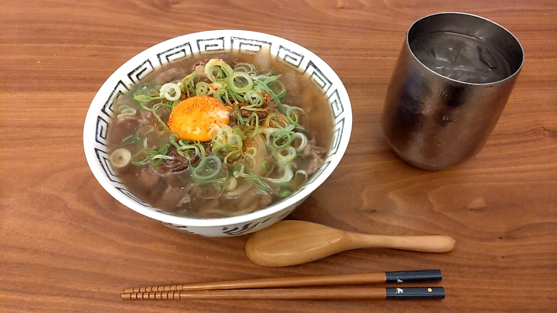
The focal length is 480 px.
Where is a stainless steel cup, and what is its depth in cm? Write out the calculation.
Pixel: (444, 100)
Edges: (411, 163), (483, 19)
Span in pixels = √((483 - 411)² + (163 - 19)²) = 161 px
Physical span ≈ 11.6 cm
Distance from the camera = focal length × physical span / span in pixels = 480 × 11.6 / 161 = 34.6 cm
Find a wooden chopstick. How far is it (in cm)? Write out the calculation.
Pixel: (297, 293)
Edges: (121, 295), (444, 293)
Span in pixels = √((444 - 121)² + (295 - 293)²) = 323 px
Physical span ≈ 21.4 cm
Distance from the camera = focal length × physical span / span in pixels = 480 × 21.4 / 323 = 31.8 cm
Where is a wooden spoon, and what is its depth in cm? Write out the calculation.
Pixel: (327, 242)
Edges: (245, 245), (453, 240)
Span in pixels = √((453 - 245)² + (245 - 240)²) = 208 px
Physical span ≈ 14.5 cm
Distance from the camera = focal length × physical span / span in pixels = 480 × 14.5 / 208 = 33.5 cm
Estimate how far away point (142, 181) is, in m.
0.336
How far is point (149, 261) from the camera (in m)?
0.337
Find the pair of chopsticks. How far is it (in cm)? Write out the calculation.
Pixel: (300, 294)
Edges: (122, 294), (440, 287)
Span in pixels = √((440 - 122)² + (294 - 287)²) = 318 px
Physical span ≈ 21.2 cm
Distance from the camera = focal length × physical span / span in pixels = 480 × 21.2 / 318 = 32.0 cm
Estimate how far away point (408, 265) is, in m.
0.339
